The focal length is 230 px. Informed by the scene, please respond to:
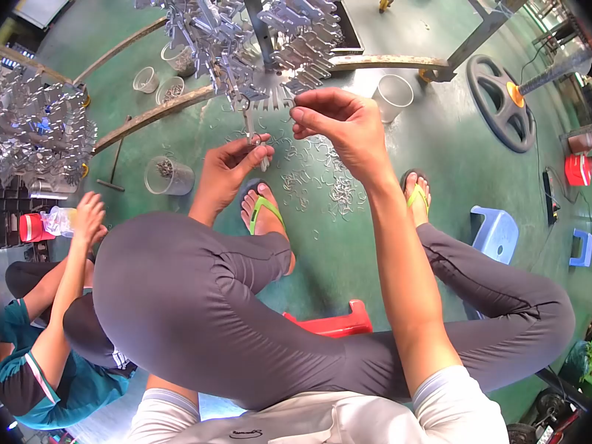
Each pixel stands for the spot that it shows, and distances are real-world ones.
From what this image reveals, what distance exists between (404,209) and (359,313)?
407 mm

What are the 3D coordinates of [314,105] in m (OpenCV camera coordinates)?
(0.022, -0.137, 0.243)

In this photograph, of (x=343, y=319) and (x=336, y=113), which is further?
(x=343, y=319)

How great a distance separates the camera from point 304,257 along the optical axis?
644mm

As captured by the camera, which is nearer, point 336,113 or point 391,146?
point 336,113

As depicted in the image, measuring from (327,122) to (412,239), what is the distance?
17.8cm

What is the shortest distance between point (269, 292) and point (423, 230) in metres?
0.463

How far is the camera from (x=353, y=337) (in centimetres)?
39.7

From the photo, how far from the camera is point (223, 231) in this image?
0.634m

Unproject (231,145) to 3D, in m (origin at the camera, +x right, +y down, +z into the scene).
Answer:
(-0.097, -0.115, 0.322)

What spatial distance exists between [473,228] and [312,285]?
59.2 cm

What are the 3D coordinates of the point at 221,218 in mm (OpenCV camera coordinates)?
(-213, -10, 632)

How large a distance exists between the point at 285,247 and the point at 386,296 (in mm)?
266

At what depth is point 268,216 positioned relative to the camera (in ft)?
1.938

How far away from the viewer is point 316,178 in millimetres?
635

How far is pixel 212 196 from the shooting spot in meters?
0.315

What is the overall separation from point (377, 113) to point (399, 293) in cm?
23.9

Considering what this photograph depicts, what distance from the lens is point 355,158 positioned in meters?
0.241

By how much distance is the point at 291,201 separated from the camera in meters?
0.637

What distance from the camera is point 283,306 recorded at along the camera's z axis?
65.2 centimetres
